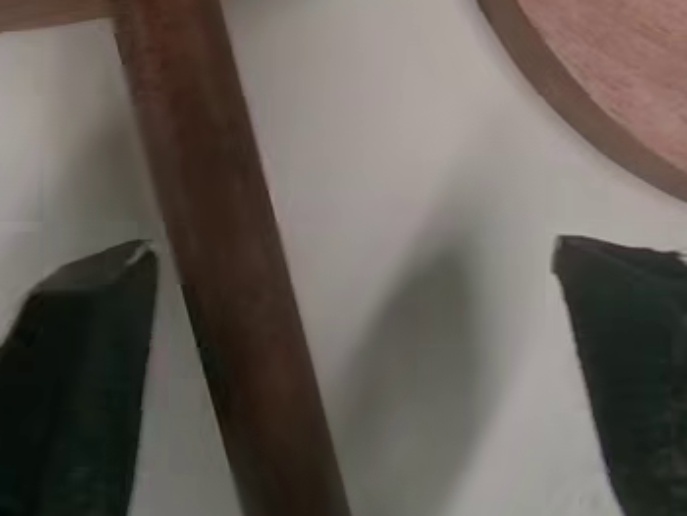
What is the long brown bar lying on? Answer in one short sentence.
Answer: The long brown bar is lying on a pale, whitish surface.
what is distance of the spot at x=593, y=10 to the camera
Report lengths in mm.
Answer: 126 millimeters.
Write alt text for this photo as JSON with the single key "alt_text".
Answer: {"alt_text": "Two dark gripper fingers above a table, with a brown wooden bar between them and part of another wooden item in the corner."}
please estimate depth for the spot at x=458, y=473
Report lengths in mm.
Answer: 129 millimeters.
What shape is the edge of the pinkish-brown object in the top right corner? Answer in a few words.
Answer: Curved, like part of a circle
What depth would a depth sensor at the camera report for the wooden pole at x=228, y=310? Report lengths in mm.
Answer: 84 millimeters.
